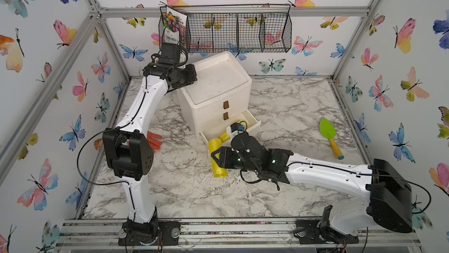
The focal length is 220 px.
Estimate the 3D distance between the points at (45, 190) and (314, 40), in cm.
125.1
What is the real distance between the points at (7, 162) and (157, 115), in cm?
58.8
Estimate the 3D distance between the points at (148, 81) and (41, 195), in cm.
51.9
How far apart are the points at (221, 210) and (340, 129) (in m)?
0.650
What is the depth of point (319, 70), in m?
1.244
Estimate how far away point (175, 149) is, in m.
0.959
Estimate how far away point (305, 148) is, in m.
0.963
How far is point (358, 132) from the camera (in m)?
1.064
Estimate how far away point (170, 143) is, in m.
0.976
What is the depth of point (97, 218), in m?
0.789
